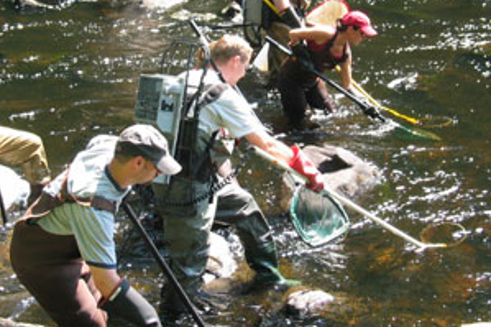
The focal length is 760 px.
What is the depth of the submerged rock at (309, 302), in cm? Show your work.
Opposite edges: (284, 307), (334, 297)
Physical span ≈ 37.5 cm
Span in pixels = sqrt((334 - 284)^2 + (307 - 297)^2) = 51 px
Depth = focal length * physical span / span in pixels = 760 * 37.5 / 51 = 558.8 cm
